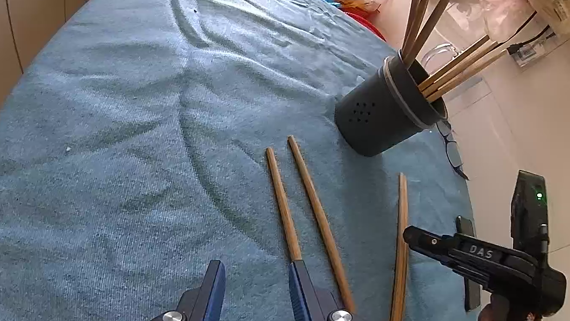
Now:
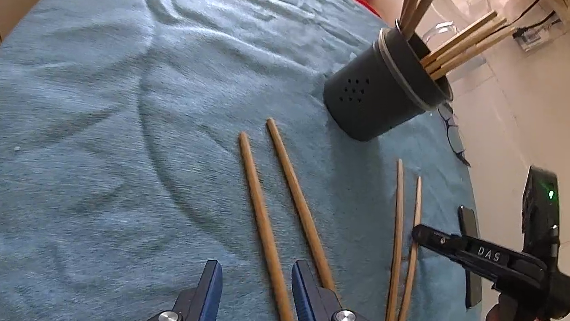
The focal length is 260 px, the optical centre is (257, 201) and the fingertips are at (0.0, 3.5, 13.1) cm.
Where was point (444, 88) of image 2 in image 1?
[439, 109]
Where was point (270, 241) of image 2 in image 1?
[293, 240]
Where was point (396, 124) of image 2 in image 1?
[398, 142]
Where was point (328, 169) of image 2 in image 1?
[339, 181]
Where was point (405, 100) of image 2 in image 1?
[405, 120]
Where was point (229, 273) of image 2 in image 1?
[259, 265]
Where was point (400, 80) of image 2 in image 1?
[401, 103]
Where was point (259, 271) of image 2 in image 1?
[285, 265]
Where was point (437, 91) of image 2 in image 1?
[433, 112]
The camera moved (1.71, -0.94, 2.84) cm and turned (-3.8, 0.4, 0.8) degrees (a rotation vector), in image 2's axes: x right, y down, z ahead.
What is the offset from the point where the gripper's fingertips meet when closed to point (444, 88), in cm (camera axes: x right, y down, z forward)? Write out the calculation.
Same point in image 1: (439, 109)
Lens distortion: too large to triangulate
Depth by eye ≈ 17.3 cm
Right of the camera ≈ 16.8 cm
Down from the camera ≈ -10.2 cm
From the fingertips = (right, down, depth) - fingertips = (16.8, -10.2, 17.3) - (0.0, 3.5, 13.1) = (16.8, -13.7, 4.2) cm
Would closing now pinch that exact spot? no
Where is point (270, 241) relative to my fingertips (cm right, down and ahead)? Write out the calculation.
Same point in image 1: (293, 240)
Lens distortion: small
With the camera's turn undone = (293, 240) rotated by (3.8, -0.4, -0.8) degrees = (291, 222)
Parallax in x = 291 - 270 = 21 px
Pixels from centre = 291 - 257 = 34 px
Depth = (focal length · move right - pixels from centre · move ahead) / parallax = (260 · 1.71 - 34 · 2.84) / 21 = (444.6 - 96.56) / 21 = 348.04 / 21 = 16.6 cm
Right of the camera = (x - centre x) · depth / focal length = (270 - 257) · 16.6 / 260 = 0.8 cm
Down from the camera = (y - centre y) · depth / focal length = (241 - 201) · 16.6 / 260 = 2.6 cm
From the fingertips = (right, down, depth) - fingertips = (0.8, 2.6, 16.6) - (0.0, 3.5, 13.1) = (0.8, -0.9, 3.5) cm
Would closing now pinch that exact spot? no
